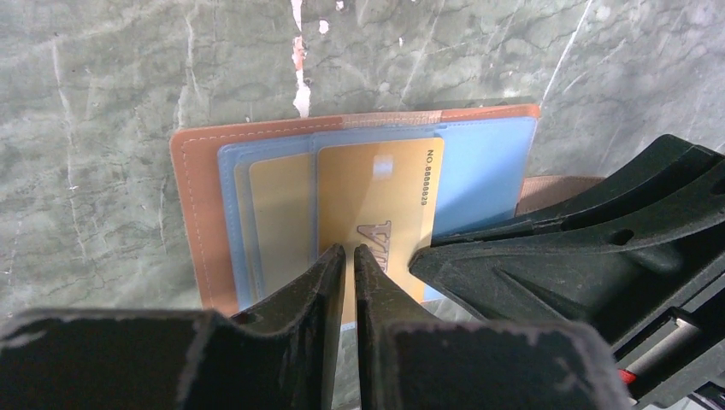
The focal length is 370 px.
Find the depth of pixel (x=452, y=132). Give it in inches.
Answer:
Close to 6.1 inches.
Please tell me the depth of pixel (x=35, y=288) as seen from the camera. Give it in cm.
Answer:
11.6 centimetres, roughly.
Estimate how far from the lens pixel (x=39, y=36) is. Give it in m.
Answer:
Looks like 0.093 metres.
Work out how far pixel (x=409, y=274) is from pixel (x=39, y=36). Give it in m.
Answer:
My estimate is 0.153 metres.
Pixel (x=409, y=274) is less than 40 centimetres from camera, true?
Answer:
Yes.
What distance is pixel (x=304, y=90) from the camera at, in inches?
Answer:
5.1 inches, roughly.
